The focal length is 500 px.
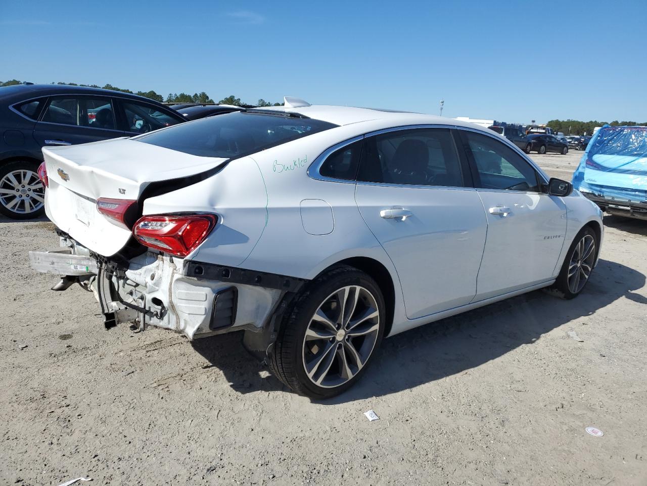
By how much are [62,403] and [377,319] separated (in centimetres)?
187

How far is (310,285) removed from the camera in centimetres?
275

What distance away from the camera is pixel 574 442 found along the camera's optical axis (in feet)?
9.25

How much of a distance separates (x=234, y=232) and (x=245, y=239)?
0.21 feet

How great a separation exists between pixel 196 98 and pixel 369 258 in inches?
1290

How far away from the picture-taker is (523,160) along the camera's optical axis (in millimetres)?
4223

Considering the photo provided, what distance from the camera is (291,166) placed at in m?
2.71

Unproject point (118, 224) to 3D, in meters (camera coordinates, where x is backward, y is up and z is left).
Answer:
(-2.53, 0.10, 1.04)

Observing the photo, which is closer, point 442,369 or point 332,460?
point 332,460

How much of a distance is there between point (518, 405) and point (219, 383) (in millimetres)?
1881

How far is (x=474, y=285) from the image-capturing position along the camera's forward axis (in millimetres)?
3693

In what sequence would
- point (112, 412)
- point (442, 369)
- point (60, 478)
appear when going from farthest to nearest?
point (442, 369)
point (112, 412)
point (60, 478)

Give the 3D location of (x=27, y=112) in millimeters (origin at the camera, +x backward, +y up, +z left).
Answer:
(-6242, 1631, 3709)

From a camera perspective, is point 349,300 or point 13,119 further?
point 13,119

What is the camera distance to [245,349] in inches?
115

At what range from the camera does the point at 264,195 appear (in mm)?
2561

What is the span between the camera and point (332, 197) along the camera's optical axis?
280cm

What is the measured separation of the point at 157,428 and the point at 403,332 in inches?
82.1

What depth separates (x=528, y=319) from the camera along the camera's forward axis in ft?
14.7

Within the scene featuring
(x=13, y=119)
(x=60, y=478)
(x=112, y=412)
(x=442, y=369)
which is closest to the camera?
(x=60, y=478)

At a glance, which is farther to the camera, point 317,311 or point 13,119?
point 13,119

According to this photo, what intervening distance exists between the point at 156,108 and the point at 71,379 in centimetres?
526

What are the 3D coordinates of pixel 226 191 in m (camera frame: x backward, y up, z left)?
(-2.46, 0.25, 0.48)
